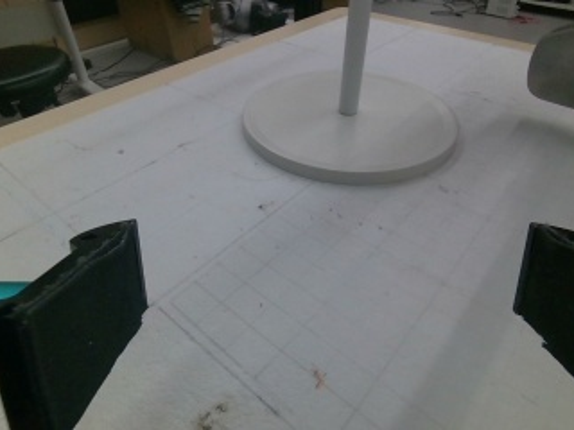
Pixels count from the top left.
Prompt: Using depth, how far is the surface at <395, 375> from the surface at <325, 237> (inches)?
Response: 4.1

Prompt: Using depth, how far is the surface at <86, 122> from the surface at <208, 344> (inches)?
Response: 11.8

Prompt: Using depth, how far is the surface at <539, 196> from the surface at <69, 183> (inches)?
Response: 15.2

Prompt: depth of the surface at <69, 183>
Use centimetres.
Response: 32.6

